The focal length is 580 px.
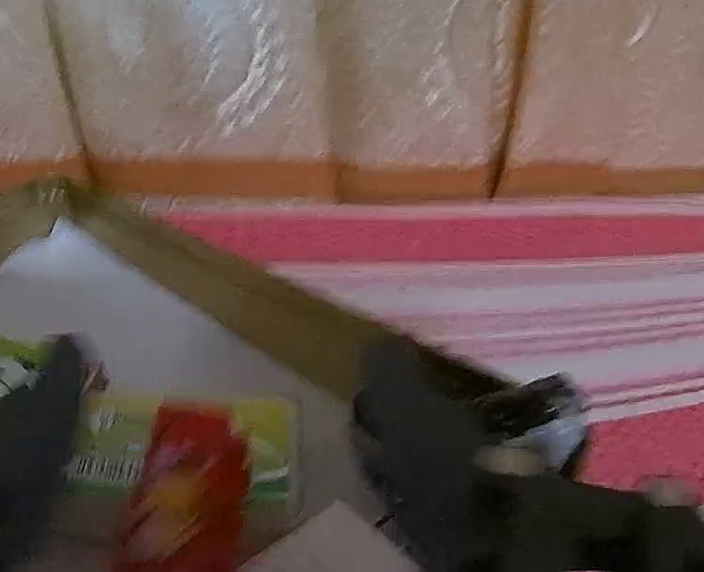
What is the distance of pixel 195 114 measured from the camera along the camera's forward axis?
322 mm

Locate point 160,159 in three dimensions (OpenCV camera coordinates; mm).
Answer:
(-119, -79, 340)

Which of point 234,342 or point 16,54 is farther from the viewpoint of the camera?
point 16,54

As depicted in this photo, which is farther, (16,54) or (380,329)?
(16,54)

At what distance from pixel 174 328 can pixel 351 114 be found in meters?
0.173

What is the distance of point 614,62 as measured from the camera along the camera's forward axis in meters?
0.328

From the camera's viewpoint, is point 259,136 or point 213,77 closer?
point 213,77

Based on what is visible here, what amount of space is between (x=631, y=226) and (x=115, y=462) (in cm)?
34.4

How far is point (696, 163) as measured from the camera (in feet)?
1.297

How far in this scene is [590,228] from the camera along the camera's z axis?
0.361m

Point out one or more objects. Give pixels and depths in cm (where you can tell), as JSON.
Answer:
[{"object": "tray", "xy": [237, 292], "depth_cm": 23.4}, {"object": "red block", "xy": [186, 527]}]

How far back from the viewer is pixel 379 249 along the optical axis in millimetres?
333

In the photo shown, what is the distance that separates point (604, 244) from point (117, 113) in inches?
12.52

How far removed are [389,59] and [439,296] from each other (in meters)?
0.140

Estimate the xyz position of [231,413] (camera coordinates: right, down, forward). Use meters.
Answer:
(-0.038, 0.042, 0.182)

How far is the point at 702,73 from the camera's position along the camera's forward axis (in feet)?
1.122

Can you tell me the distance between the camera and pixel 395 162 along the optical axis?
359 mm

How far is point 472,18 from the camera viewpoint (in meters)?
0.304
